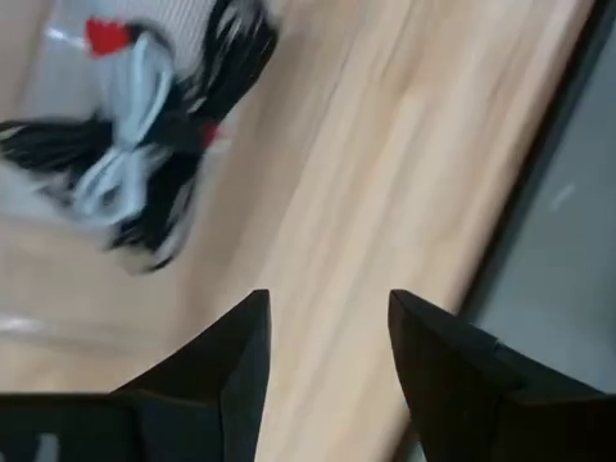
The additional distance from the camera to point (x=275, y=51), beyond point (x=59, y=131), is 78 millimeters.
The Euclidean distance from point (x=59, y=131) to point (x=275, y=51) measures 151 millimeters.
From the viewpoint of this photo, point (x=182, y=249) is 304 millimeters away.
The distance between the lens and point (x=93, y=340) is 295 millimeters.
